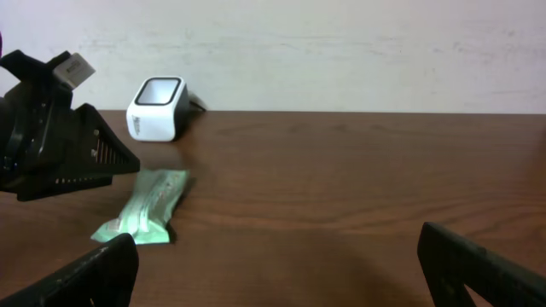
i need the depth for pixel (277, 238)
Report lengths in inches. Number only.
11.8
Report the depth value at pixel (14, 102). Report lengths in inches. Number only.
8.1
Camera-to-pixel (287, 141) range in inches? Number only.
19.1
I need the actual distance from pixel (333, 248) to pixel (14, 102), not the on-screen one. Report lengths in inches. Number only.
11.9
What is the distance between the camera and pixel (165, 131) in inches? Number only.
18.7
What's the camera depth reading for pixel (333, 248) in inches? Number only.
11.2
